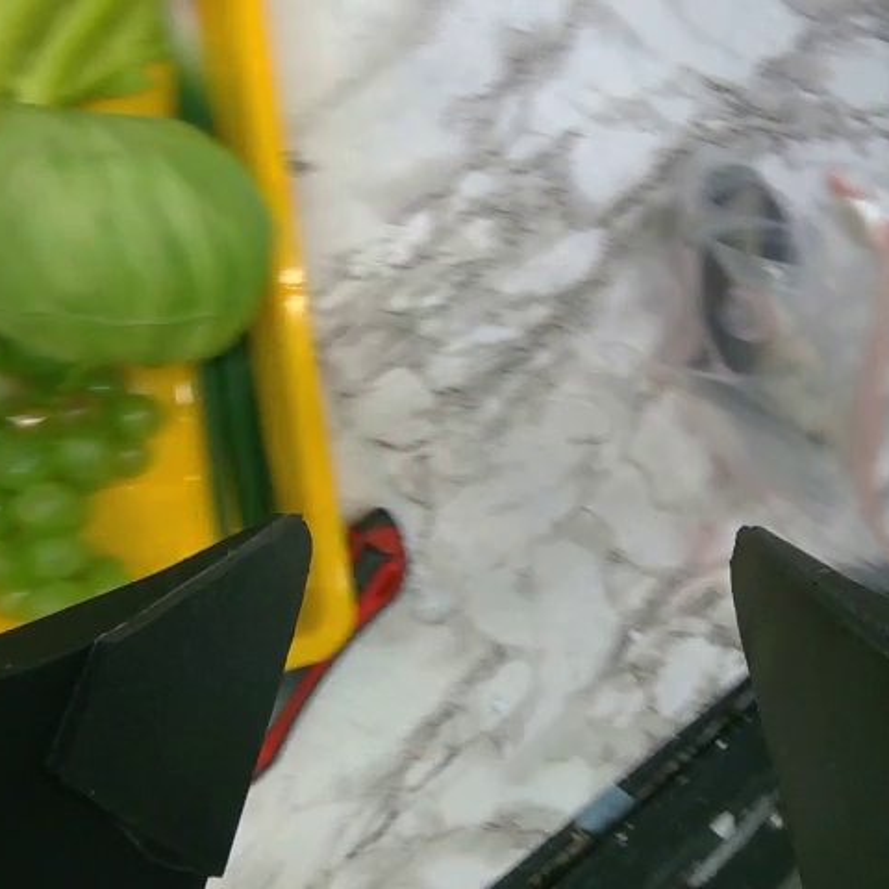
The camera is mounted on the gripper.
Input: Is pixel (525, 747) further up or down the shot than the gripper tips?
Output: Down
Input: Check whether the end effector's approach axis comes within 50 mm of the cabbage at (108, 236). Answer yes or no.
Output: No
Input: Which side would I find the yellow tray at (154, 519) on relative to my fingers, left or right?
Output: Left
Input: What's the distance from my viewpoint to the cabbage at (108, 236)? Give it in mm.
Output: 212 mm
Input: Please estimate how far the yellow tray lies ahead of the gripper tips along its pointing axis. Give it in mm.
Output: 95 mm
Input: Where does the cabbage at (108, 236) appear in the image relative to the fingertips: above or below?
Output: Above
